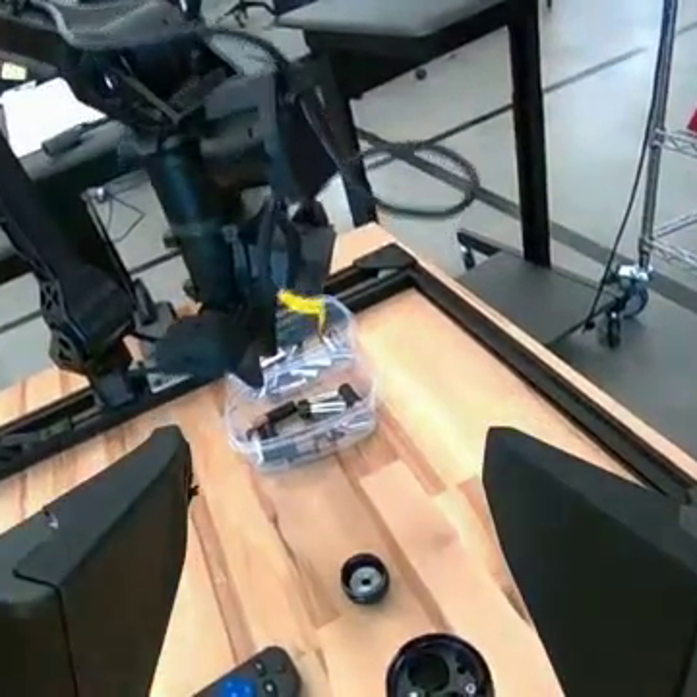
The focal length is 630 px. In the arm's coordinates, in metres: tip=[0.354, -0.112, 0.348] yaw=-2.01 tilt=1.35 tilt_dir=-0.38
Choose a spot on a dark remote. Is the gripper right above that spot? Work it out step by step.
Dark remote: pixel (275, 666)
Going straight down, the gripper lands: below the picture
Gap right in the picture: about -0.107 m
Gap up in the picture: about 0.151 m
Picture right, in the arm's axes = (cos(yaw), sin(yaw)) = (cos(-2.01), sin(-2.01)) = (-0.425, -0.905)
Picture up, in the arm's axes = (-sin(yaw), cos(yaw)) = (0.905, -0.425)
Move = gap right * picture right + gap up * picture up = -0.107 * (-0.425, -0.905) + 0.151 * (0.905, -0.425) = (0.182, 0.033) m
Target = tip + move = (0.354, -0.112) + (0.182, 0.033) = (0.536, -0.079) m
Length of the move = sqrt(0.182^2 + 0.033^2) = 0.185 m
Lined up (within 0.02 m)? 0.185 >= 0.02, so no
